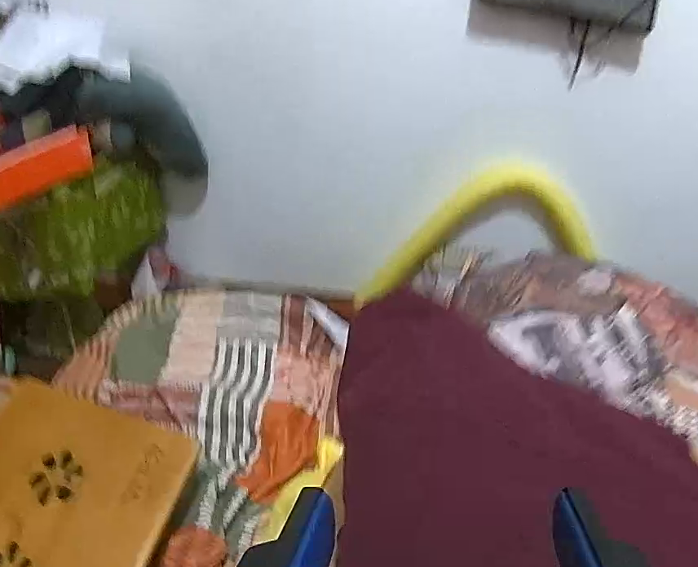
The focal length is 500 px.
1. what is distance of the yellow tube near (494,179) to the camera
Approx. 1.2m
2. Kindly provide the distance between the point at (243,358) and the wooden lap desk near (28,550).
Approx. 0.5m
3. What's the length of the vector from the point at (154,112) to the point at (327,253)?
Approx. 0.6m
4. Find the distance between the yellow tube near (494,179) and the point at (303,266).
Approx. 0.6m
5. Find the difference in distance from the camera, the point at (164,183) versus the wooden lap desk near (28,550).
Approx. 1.0m
6. What is the Euclidean distance between the point at (483,120) and the point at (164,183)?
Approx. 0.9m
7. Let me know the depth of the point at (303,266).
Approx. 1.5m
